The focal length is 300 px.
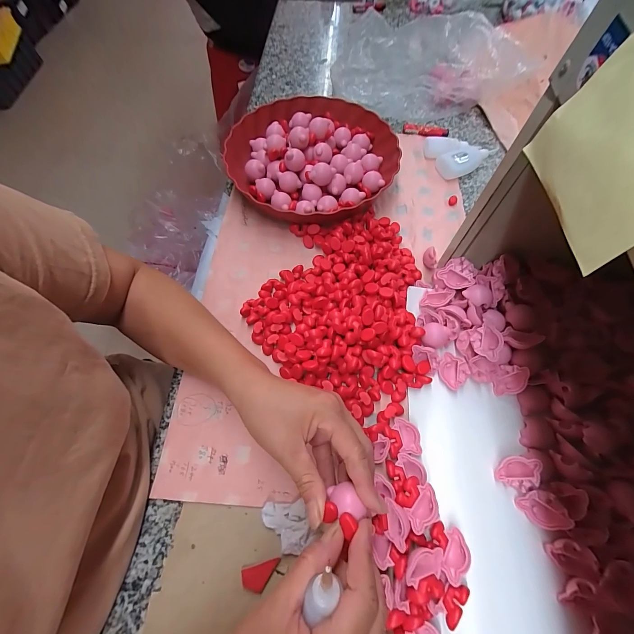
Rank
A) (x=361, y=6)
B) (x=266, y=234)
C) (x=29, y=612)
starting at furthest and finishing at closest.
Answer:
(x=361, y=6) > (x=266, y=234) > (x=29, y=612)

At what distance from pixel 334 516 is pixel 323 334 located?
16.9 cm

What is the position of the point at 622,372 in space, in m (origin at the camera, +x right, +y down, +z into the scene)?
(0.305, 0.056, 0.298)

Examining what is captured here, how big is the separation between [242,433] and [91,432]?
134 millimetres

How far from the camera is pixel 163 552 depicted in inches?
10.57

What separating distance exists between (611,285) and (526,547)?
281mm

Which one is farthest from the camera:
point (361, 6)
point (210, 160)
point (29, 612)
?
point (210, 160)

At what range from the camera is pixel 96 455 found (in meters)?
0.22

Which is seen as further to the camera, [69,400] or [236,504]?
[236,504]

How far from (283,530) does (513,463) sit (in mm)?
217

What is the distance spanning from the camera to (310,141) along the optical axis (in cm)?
44.3

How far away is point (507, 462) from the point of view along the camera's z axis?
27.6 cm

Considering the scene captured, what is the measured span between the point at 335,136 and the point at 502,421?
0.45 metres

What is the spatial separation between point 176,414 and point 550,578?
36.9cm

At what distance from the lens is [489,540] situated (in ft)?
0.90

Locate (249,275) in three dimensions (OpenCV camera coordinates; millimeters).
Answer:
(-87, -53, 386)

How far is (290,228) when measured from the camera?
0.42 metres

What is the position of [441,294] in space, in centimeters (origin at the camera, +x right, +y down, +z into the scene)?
(14.3, -2.6, 34.3)

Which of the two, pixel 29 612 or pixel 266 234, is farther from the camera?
pixel 266 234

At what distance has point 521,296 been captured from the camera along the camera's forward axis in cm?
32.1

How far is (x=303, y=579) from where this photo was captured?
189mm

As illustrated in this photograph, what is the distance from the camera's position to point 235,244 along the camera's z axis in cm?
42.0

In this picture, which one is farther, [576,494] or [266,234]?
[266,234]
